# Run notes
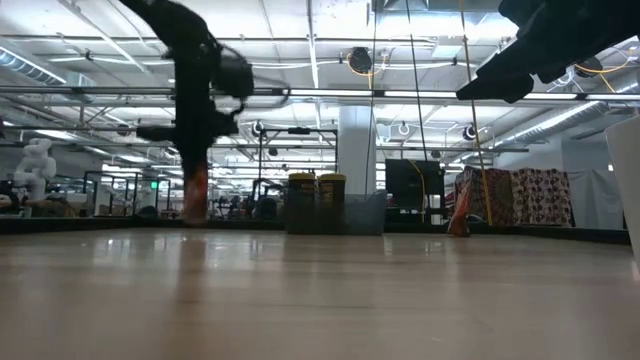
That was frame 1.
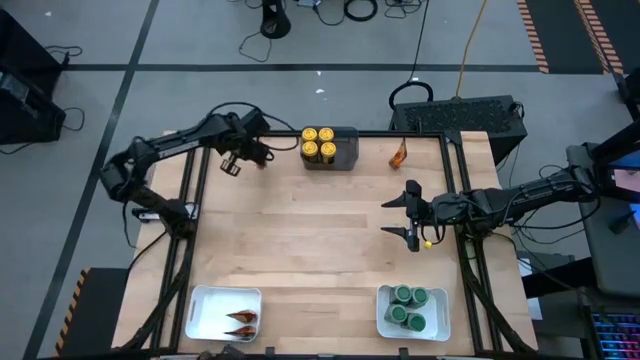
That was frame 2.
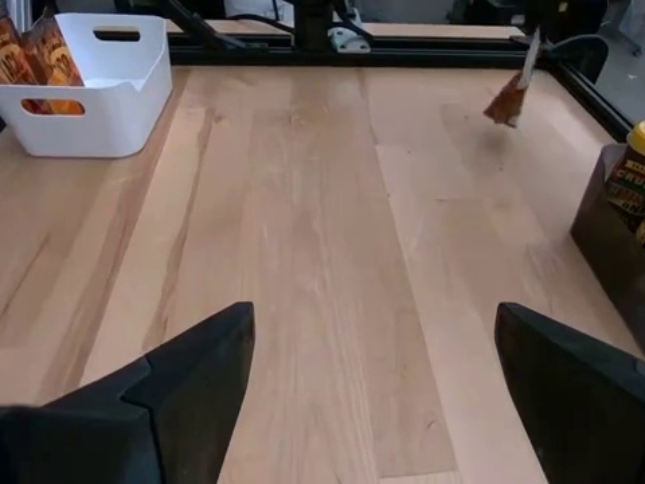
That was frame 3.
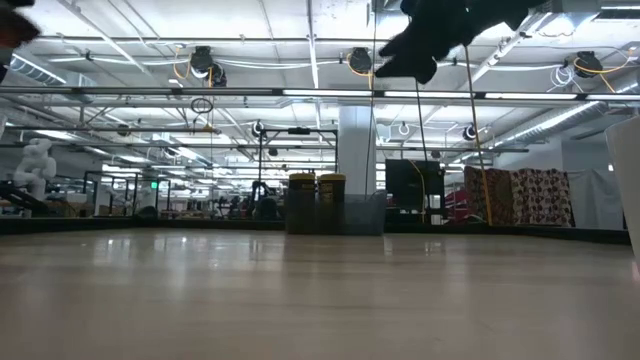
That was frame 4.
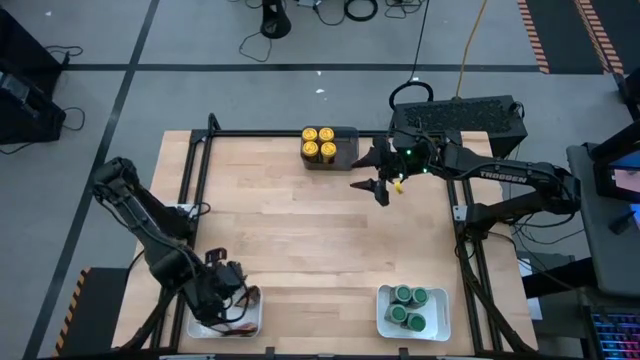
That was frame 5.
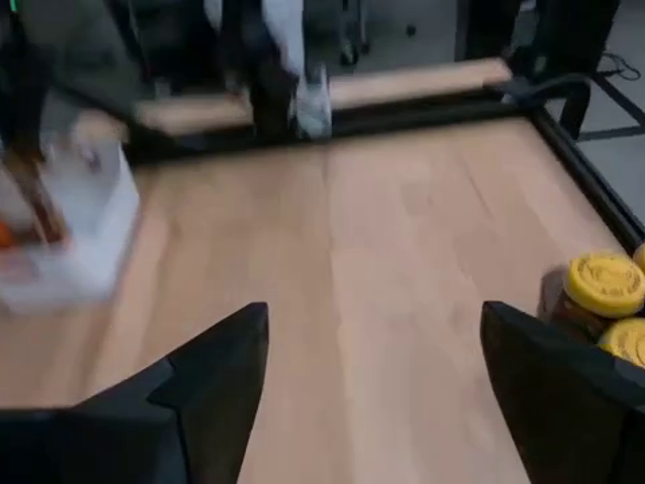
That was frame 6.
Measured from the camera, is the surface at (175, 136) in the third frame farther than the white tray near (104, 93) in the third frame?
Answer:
yes
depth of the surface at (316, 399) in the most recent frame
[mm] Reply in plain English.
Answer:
I'd estimate 371 millimeters.
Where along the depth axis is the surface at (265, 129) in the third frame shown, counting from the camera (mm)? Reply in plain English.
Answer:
513 millimeters, roughly.
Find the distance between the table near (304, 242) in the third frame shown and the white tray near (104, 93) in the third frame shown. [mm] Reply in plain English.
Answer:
Close to 239 millimeters.
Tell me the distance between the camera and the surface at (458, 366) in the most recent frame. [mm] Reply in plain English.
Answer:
The depth is 374 millimeters.
